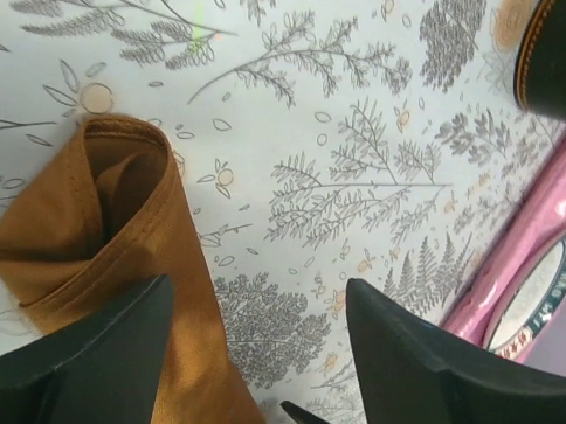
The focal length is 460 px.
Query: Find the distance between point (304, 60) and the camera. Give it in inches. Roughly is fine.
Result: 8 in
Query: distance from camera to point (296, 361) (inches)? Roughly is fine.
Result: 12 in
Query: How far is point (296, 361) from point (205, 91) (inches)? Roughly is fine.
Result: 8 in
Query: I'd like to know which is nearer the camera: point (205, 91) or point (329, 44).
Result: Point (205, 91)
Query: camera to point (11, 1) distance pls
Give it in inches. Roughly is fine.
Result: 5 in
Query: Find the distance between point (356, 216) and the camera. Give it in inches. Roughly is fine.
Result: 11 in
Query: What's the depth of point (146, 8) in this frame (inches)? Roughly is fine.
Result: 6 in
